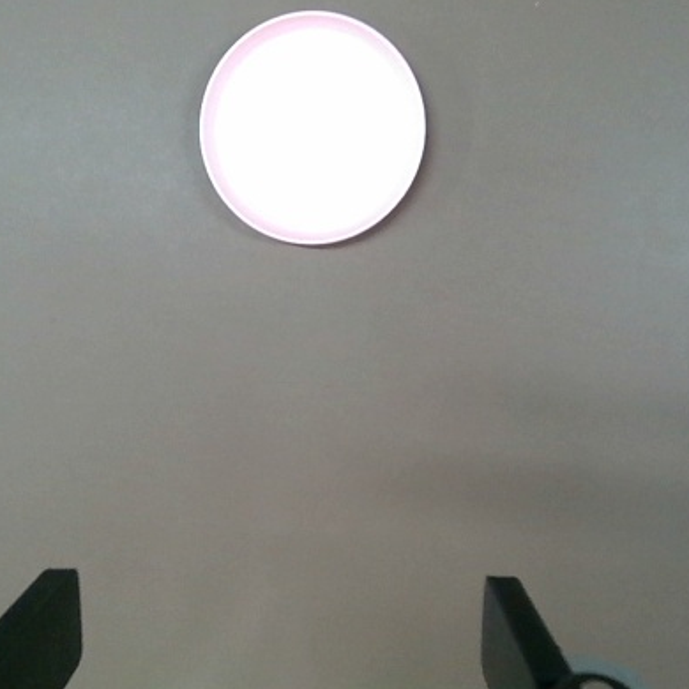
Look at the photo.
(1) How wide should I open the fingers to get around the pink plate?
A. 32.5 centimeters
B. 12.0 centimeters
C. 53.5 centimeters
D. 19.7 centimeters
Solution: D. 19.7 centimeters
